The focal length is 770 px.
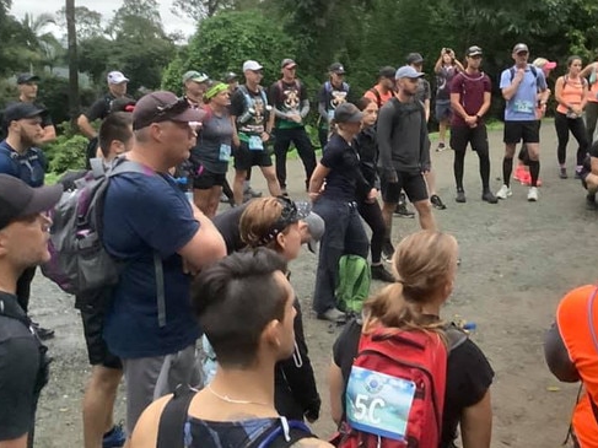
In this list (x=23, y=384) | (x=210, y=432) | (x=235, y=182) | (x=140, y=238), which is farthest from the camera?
(x=235, y=182)

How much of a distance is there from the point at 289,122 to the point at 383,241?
13.6ft

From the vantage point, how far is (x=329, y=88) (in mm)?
12175

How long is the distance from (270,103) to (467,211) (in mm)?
3391

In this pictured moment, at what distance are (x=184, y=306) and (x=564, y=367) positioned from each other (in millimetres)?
1706

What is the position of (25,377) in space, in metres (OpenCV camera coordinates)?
(-0.79, 0.44, 2.24)

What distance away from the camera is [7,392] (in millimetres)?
2210

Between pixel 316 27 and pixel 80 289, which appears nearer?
pixel 80 289

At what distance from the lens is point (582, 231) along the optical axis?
9472mm

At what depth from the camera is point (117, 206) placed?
339 cm

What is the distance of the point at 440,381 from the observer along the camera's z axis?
2620 millimetres

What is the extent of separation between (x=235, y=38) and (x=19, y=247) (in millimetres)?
20715

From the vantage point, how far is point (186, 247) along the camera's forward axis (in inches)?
131

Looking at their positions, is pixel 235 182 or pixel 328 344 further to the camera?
pixel 235 182

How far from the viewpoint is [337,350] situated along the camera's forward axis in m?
2.99

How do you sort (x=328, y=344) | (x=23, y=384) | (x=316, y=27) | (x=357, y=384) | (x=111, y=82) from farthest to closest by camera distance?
1. (x=316, y=27)
2. (x=111, y=82)
3. (x=328, y=344)
4. (x=357, y=384)
5. (x=23, y=384)

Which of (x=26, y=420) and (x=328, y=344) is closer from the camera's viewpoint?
(x=26, y=420)

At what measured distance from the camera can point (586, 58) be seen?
21.0 meters

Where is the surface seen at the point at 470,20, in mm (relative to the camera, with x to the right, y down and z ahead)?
(5016, -5948, 22433)

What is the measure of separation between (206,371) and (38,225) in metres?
1.31

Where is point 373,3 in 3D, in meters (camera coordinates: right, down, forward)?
(2.43, -7.18, 25.01)

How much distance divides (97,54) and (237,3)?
8.52 m

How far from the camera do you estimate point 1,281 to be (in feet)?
8.15
